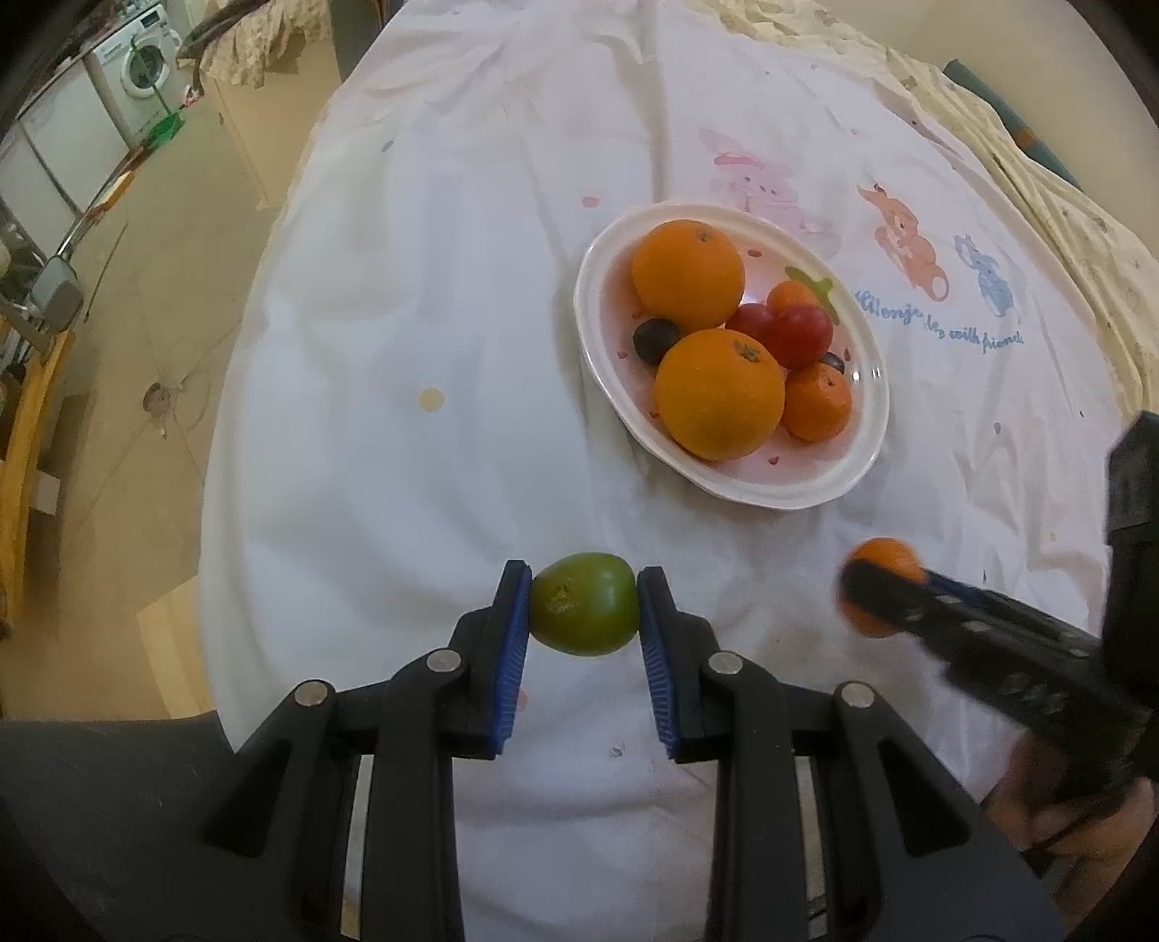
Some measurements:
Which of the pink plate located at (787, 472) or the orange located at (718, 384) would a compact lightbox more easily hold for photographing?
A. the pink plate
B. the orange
B
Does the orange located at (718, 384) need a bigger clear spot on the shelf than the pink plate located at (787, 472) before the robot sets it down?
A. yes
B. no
B
